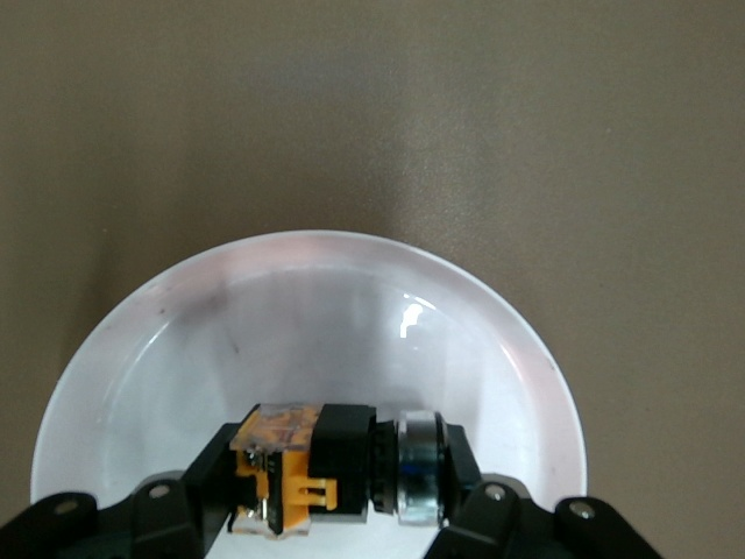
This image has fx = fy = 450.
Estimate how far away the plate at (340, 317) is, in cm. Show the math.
Real size ≈ 16.3 cm
Opposite edges: (67, 368), (559, 369)
Size in the image = √((559 - 67)² + (369 - 368)²) = 492 px
Depth = focal length × real size / size in the image = 450 × 16.3 / 492 = 14.9 cm
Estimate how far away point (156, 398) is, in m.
0.159
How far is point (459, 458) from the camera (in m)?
0.129
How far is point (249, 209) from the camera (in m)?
0.157
